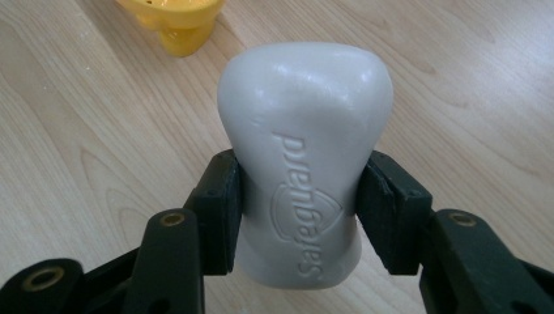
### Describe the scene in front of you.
My two black gripper fingers are closed around a pale bar of soap with raised lettering on it. Beneath it is a light wood-grain surface. Part of a yellow object shows at the top edge of the view.

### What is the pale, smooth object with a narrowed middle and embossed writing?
A Safeguard soap bar

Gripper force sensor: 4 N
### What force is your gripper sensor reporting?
My gripper force sensor is reporting 4 N.

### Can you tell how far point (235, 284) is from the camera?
0.166 metres

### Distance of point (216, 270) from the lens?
0.074 metres

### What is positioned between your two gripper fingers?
A bar of soap

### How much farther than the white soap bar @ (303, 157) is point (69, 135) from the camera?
0.099 metres

